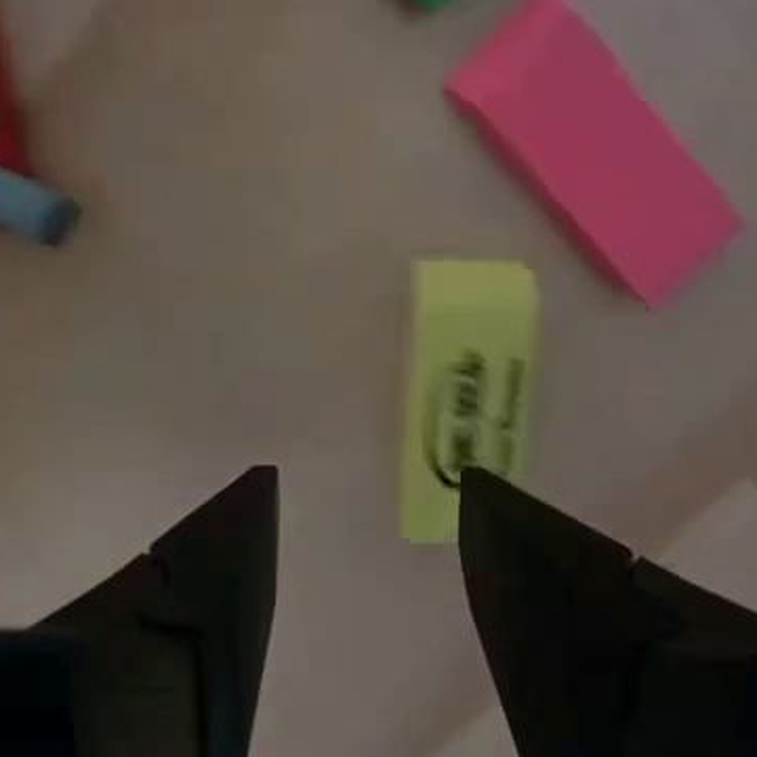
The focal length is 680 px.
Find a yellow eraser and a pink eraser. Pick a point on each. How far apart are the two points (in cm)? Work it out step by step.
Yellow eraser: pixel (474, 297), depth ≈ 11.4 cm
Pink eraser: pixel (545, 93), depth ≈ 10.5 cm
Offset in the image plane ≈ 3.2 cm
Depth offset = 11.4 - 10.5 = 0.9 cm
Total distance = √(offset in the image plane² + depth offset²) = √(3.2² + 0.9²) = 3.3 cm
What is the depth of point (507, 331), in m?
0.116
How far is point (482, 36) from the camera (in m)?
0.105
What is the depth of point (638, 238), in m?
0.112
